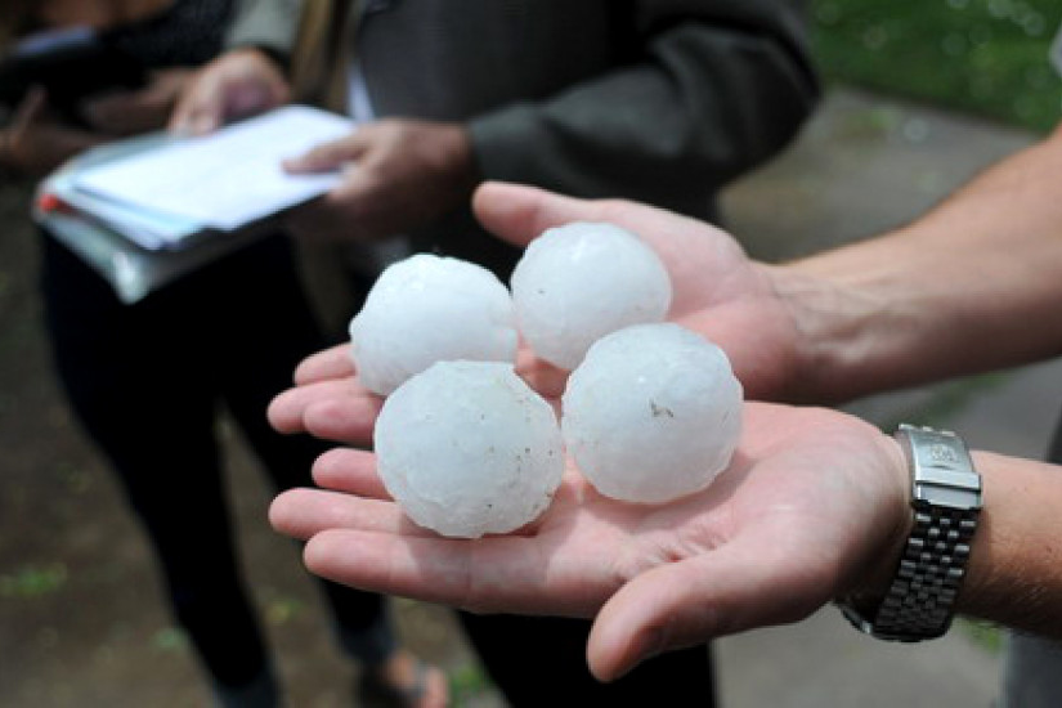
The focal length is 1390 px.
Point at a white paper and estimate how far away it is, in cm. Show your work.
Location: (225, 169)
Endpoints: (81, 188), (353, 126)
Apparent size = sqrt((353 - 81)**2 + (188 - 126)**2) = 279 px
Actual size ~ 22.0 cm
Depth = focal length * actual size / apparent size = 1390 * 22.0 / 279 = 109.6 cm
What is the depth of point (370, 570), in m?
0.668
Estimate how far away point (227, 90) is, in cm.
118.3
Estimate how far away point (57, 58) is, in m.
1.155
